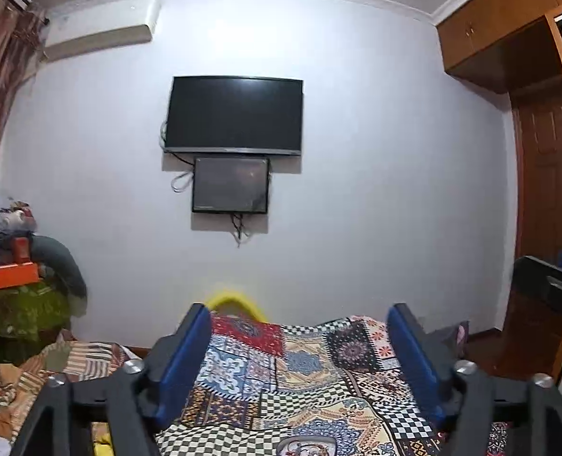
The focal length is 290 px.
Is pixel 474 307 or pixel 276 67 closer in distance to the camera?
pixel 276 67

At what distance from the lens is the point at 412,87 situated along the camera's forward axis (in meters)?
1.621

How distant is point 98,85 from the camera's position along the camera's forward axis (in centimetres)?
138.2

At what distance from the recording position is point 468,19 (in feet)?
4.068

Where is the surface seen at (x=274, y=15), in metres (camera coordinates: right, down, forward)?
(-0.063, -1.337, 1.482)

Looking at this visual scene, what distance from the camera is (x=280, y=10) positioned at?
1482 mm

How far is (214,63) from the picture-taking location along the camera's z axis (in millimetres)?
1468

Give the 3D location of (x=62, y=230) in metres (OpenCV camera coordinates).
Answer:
(-1.323, 0.007, 1.403)

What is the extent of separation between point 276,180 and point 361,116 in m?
0.642

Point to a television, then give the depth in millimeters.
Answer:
[234,115], 1434 millimeters

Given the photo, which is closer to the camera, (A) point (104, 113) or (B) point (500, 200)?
(A) point (104, 113)

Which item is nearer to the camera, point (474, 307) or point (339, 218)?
point (339, 218)

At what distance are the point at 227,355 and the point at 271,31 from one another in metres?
1.723

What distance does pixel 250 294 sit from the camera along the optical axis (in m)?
1.576

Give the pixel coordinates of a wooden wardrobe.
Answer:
(537, 3)

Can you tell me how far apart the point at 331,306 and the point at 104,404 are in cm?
165.4

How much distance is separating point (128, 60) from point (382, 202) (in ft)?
5.872

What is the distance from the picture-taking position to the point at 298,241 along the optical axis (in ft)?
5.216

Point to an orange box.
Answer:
(14, 276)

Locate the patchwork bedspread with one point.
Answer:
[281, 378]

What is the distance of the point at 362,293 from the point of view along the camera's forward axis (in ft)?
5.443
